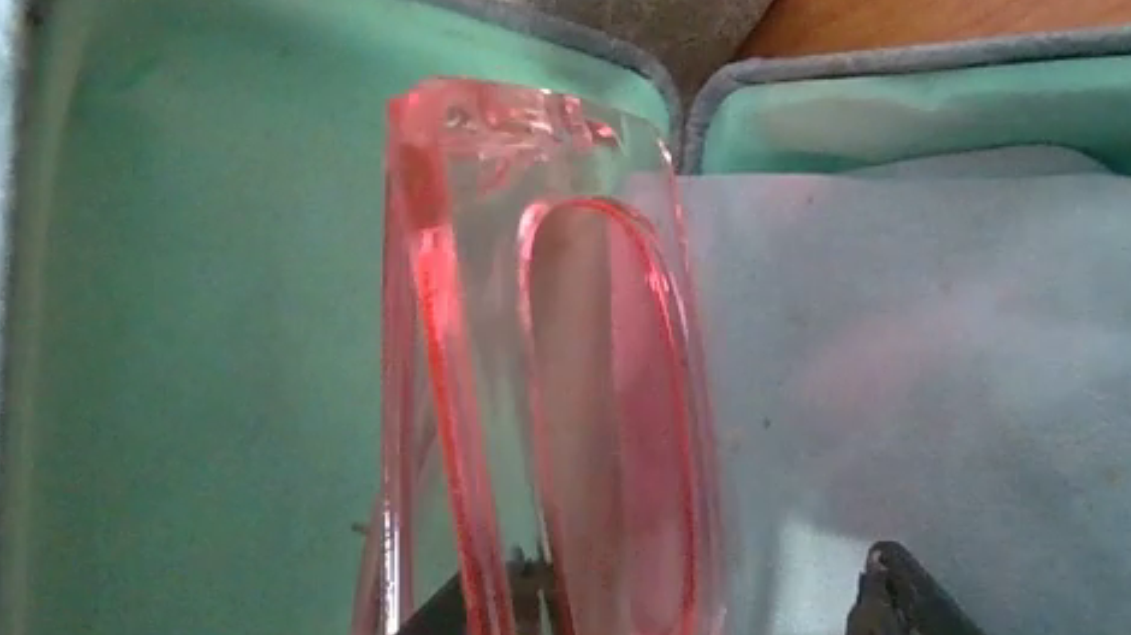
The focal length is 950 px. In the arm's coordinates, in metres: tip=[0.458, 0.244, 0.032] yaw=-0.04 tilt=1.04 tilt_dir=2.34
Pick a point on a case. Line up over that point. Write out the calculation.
Case: pixel (155, 441)
Where the gripper would land: (701, 578)
Gap right in the picture: about -0.007 m
Gap up in the picture: about 0.015 m
Picture right, in the arm's axes = (cos(yaw), sin(yaw)) = (cos(-0.04), sin(-0.04)) = (0.999, -0.040)
Picture up, in the arm's axes = (-sin(yaw), cos(yaw)) = (0.040, 0.999)
Move = gap right * picture right + gap up * picture up = -0.007 * (0.999, -0.040) + 0.015 * (0.040, 0.999) = (-0.006, 0.015) m
New position = tip + move = (0.458, 0.244) + (-0.006, 0.015) = (0.452, 0.259) m
Distance to move = sqrt((-0.006)^2 + 0.015^2) = 0.016 m
Lined up to begin with (within 0.02 m)? 0.016 < 0.02, so yes
